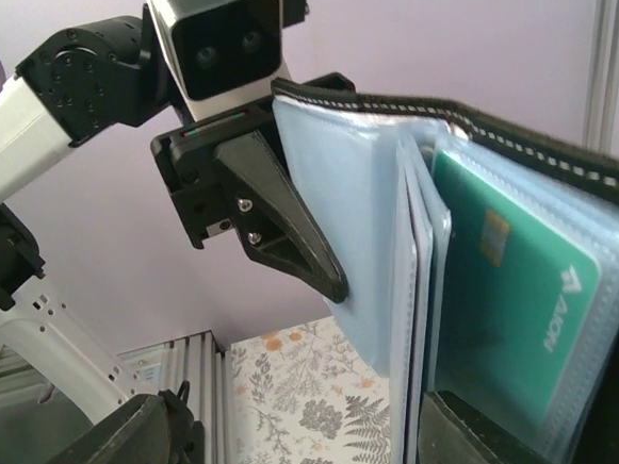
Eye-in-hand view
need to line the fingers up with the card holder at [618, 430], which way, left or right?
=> right
